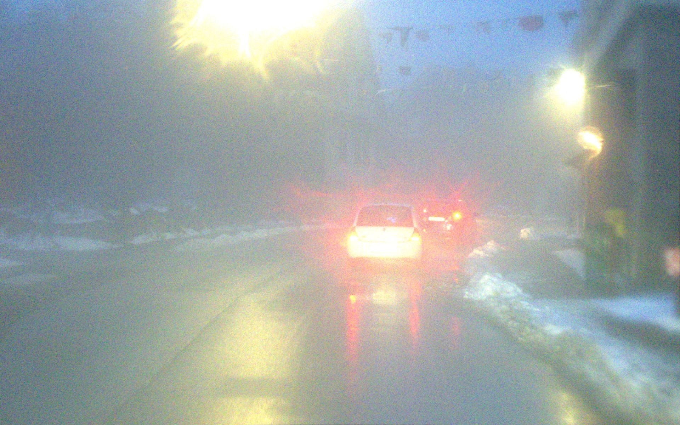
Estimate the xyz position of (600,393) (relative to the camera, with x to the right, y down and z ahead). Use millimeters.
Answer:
(2060, 1444, 9507)

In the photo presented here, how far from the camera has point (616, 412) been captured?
867cm

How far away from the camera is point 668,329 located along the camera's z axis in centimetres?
1315

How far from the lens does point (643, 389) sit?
904cm

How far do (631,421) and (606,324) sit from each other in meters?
5.37

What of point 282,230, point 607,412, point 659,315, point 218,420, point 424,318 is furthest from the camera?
point 424,318

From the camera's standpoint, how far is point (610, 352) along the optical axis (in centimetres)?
1100

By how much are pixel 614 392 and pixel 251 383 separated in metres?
2.86

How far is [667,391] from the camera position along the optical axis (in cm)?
900

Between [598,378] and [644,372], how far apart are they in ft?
1.80

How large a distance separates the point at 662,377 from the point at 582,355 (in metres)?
1.78

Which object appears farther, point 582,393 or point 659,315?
point 659,315

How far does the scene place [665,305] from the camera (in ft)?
55.5

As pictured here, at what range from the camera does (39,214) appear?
2978 centimetres

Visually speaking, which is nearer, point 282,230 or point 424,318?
point 282,230

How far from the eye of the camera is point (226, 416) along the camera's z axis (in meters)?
8.23

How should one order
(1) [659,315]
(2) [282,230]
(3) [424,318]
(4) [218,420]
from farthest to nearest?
(3) [424,318]
(1) [659,315]
(4) [218,420]
(2) [282,230]

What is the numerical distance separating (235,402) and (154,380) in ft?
4.58

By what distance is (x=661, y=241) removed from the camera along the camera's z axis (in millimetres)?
21461

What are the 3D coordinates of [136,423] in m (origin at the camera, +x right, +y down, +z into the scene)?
(-1.30, 1.38, 7.86)

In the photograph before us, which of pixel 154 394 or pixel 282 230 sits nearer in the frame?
pixel 282 230

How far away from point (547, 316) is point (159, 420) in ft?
25.1

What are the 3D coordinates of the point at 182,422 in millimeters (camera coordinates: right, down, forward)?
(-1005, 1375, 7851)
